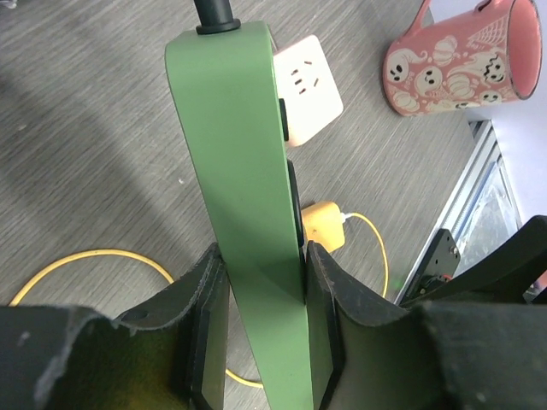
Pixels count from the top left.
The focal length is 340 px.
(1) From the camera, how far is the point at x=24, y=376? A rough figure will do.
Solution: 30mm
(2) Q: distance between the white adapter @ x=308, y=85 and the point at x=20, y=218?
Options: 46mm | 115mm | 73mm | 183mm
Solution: 183mm
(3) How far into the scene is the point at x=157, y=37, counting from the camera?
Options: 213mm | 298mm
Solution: 213mm
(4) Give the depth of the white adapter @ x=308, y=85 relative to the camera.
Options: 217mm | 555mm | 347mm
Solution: 217mm
